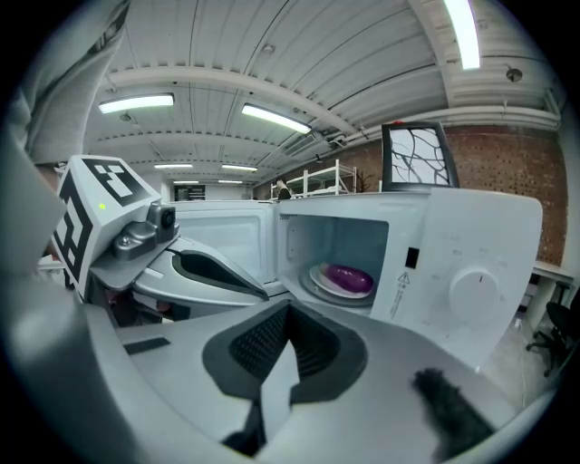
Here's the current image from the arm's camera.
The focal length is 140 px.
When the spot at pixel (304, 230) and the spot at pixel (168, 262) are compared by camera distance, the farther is the spot at pixel (304, 230).
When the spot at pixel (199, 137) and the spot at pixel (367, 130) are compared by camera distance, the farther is the spot at pixel (199, 137).
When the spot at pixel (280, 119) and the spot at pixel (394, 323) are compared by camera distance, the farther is the spot at pixel (280, 119).
